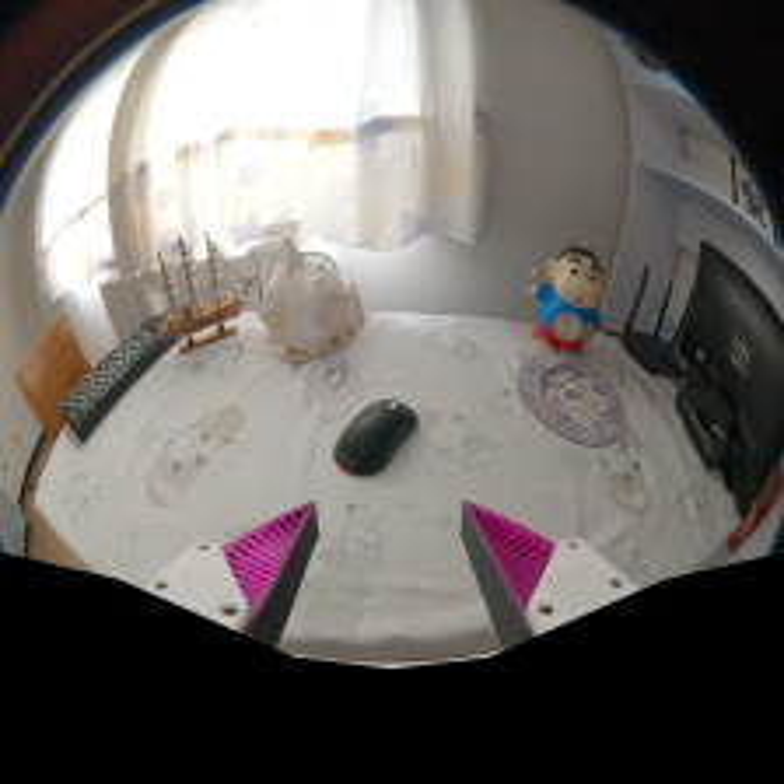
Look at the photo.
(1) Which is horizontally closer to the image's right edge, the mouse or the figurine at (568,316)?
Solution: The figurine
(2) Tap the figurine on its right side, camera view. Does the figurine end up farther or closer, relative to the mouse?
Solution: Closer
